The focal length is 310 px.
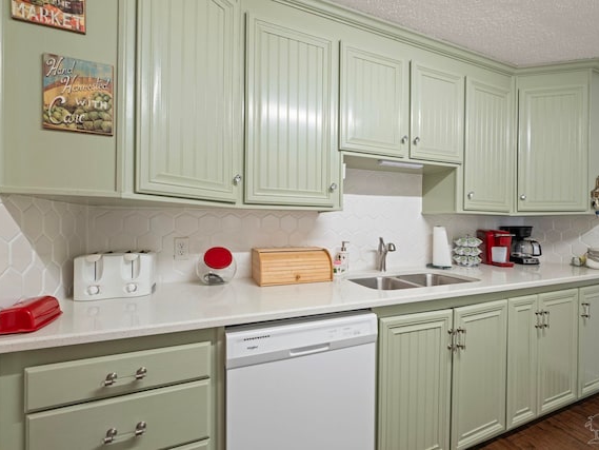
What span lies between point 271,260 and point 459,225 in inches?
66.2

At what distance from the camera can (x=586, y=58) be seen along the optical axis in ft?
6.98

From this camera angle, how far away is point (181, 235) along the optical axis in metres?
1.71

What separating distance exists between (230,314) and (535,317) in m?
1.79

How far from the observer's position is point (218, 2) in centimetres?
132

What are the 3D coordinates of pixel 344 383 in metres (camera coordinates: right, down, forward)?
(0.19, 0.65, 1.28)

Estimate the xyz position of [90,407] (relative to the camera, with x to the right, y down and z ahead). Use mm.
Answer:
(-629, 548, 953)

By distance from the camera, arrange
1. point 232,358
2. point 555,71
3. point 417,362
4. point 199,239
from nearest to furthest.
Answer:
point 232,358 → point 417,362 → point 199,239 → point 555,71

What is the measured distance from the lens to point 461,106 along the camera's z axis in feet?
6.53

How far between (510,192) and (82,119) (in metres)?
2.51

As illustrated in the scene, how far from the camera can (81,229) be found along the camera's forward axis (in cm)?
148

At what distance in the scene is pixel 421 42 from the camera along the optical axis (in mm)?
1854

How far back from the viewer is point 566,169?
218 centimetres

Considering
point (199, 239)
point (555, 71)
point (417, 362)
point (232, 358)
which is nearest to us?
point (232, 358)

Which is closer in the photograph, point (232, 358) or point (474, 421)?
point (232, 358)

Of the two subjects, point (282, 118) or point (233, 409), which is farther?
point (282, 118)

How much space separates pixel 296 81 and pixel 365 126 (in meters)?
0.45

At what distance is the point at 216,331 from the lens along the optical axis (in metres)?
1.12

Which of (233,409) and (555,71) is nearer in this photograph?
(233,409)

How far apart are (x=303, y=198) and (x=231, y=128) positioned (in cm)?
48

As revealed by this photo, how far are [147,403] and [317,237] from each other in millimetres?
1251

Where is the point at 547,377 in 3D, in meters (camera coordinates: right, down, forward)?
(1.53, 0.94, 1.88)

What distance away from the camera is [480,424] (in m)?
1.65
